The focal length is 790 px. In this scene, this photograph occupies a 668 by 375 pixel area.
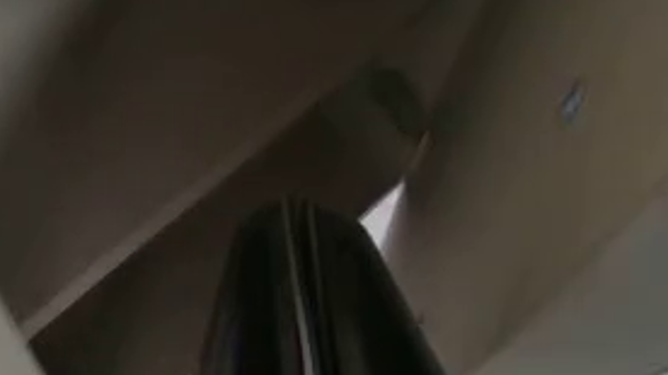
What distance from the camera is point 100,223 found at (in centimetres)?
40.6

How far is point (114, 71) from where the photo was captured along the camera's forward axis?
1.467 feet

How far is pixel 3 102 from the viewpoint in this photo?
424 millimetres

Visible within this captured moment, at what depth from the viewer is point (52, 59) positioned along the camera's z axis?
443mm

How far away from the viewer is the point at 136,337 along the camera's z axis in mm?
643

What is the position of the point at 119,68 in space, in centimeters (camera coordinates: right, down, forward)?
(-12.3, -6.8, 44.9)

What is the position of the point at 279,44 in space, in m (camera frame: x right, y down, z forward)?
(-0.034, -0.084, 0.478)

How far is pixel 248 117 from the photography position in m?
0.453

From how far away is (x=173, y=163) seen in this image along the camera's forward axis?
0.430 metres

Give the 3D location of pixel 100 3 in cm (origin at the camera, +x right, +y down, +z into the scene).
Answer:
(-13.9, -10.9, 46.6)

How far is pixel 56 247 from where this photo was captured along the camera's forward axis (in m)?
0.395

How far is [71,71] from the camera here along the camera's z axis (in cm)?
44.2
